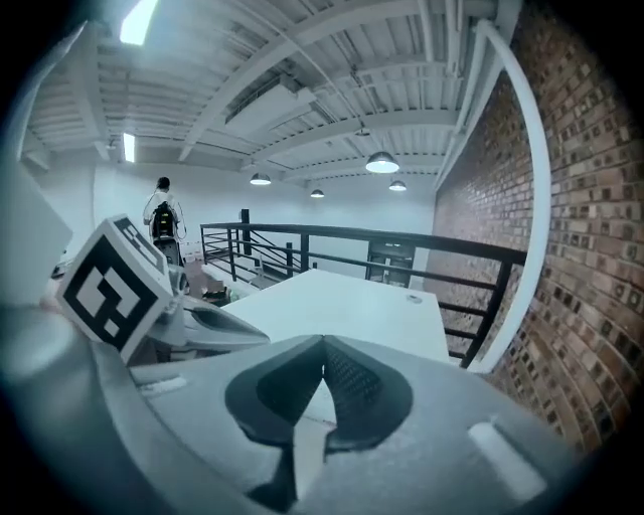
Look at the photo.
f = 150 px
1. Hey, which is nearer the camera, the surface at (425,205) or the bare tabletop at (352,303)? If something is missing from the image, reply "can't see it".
I'd say the bare tabletop at (352,303).
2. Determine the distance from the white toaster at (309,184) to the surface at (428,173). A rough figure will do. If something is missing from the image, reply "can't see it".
can't see it
